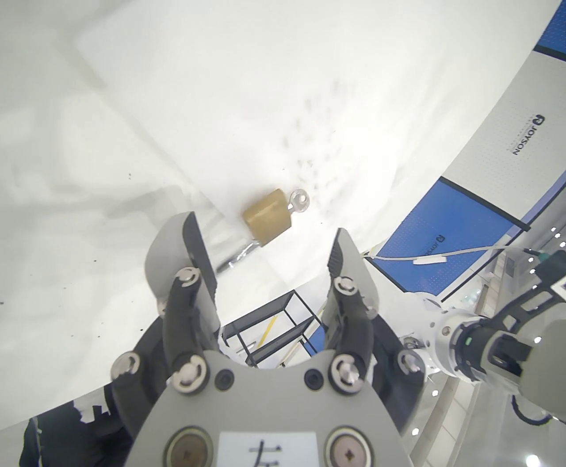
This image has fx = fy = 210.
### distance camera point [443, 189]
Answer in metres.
It's 2.339 metres away.

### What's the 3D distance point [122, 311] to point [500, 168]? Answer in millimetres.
About 3007 millimetres, straight-line.

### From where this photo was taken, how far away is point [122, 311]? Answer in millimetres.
Its depth is about 155 millimetres.

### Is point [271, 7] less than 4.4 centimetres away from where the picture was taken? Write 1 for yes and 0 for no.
0

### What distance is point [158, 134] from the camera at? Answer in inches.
Roughly 3.5 inches from the viewpoint.

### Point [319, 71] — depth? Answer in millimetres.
About 112 millimetres.

